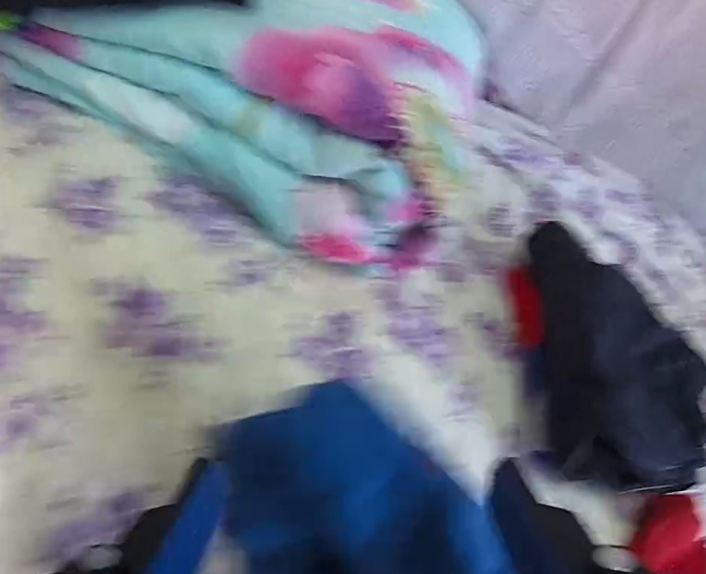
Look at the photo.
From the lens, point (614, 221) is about 0.564 m away.
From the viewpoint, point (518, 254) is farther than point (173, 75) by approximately 0.246 m.
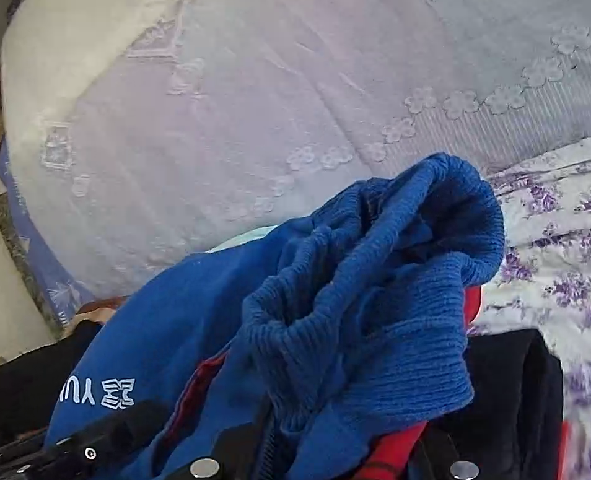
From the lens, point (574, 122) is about 0.367 m away.
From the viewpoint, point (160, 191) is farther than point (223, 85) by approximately 0.167 m.
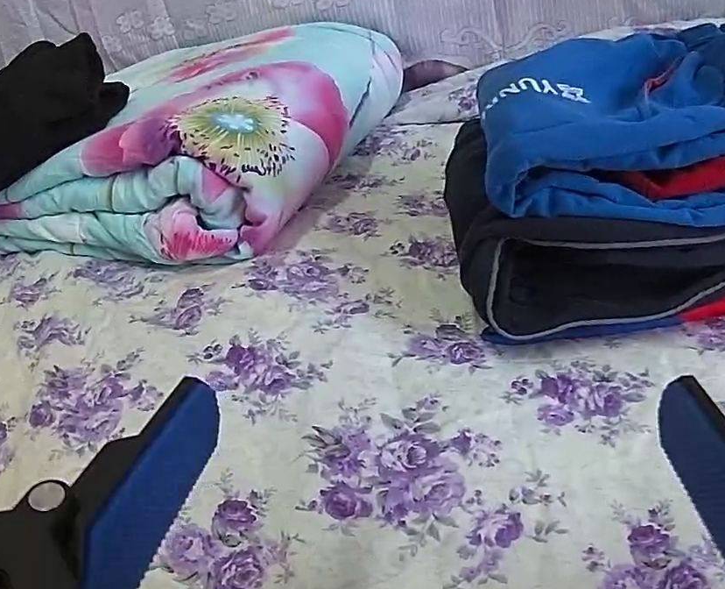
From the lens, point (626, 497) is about 0.188 m away.
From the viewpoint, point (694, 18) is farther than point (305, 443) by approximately 0.275 m.
